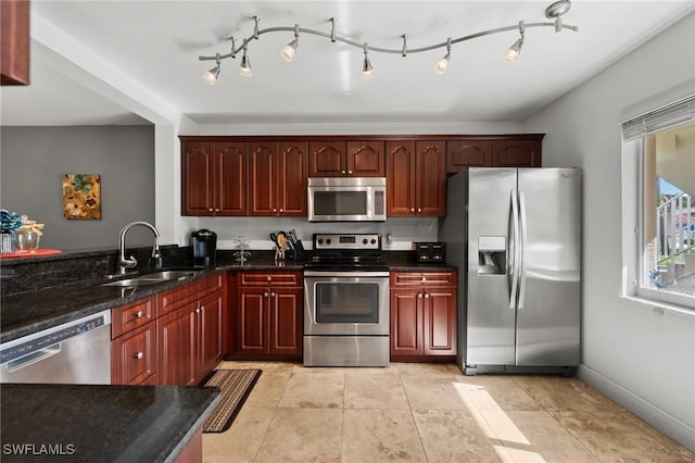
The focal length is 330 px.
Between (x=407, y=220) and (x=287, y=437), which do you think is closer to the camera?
(x=287, y=437)

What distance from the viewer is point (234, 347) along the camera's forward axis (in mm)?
3189

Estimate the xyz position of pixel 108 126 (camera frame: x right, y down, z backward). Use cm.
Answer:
(-284, -124, -393)

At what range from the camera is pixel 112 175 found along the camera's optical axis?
12.9 feet

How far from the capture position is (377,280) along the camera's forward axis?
309 cm

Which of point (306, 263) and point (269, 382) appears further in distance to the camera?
point (306, 263)

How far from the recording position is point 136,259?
2705 millimetres

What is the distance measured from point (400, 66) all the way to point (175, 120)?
2336 millimetres

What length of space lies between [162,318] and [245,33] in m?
1.87

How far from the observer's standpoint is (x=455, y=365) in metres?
3.13

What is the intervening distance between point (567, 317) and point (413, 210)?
1.66m

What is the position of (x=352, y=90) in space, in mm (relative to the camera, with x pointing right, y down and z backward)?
(43, -1229, -2896)

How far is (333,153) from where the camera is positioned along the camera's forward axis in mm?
3496

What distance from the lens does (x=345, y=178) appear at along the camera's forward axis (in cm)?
341

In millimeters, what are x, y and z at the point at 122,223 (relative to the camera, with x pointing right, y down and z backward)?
(-2687, -97, -3953)

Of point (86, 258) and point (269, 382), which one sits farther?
point (269, 382)

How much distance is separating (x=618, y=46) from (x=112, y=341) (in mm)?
3519

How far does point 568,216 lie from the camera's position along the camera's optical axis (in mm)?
2830

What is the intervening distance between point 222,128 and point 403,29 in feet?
8.33

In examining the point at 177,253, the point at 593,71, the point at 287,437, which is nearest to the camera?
the point at 287,437

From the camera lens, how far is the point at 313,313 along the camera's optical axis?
311cm

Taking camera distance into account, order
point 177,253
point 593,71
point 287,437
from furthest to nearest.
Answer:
point 177,253 → point 593,71 → point 287,437

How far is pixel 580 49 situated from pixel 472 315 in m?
2.13
